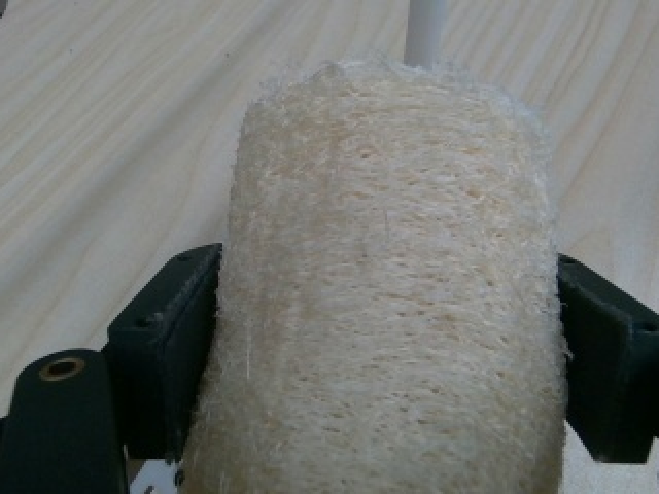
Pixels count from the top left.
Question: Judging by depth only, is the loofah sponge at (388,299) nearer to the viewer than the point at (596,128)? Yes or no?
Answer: yes

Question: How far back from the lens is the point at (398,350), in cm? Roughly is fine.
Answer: approximately 5 centimetres

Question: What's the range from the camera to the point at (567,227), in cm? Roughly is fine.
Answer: approximately 14 centimetres

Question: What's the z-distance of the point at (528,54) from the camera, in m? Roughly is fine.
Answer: approximately 0.18 metres

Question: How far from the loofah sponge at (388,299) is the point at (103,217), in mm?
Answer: approximately 127 millimetres

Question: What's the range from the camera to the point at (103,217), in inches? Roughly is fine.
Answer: approximately 6 inches

